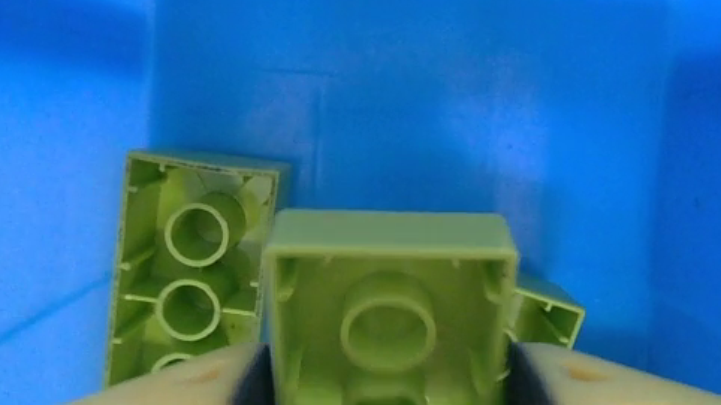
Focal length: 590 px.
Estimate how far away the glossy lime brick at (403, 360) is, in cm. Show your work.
Physical size ≈ 3.2 cm
Edges: (274, 360), (503, 360)
Apparent size = 503 − 274 = 229 px
Depth = focal length × physical size ÷ apparent size = 590 × 3.2 ÷ 229 = 8.2 cm
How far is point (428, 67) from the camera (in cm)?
14.0
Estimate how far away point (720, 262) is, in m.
0.122
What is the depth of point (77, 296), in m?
0.109
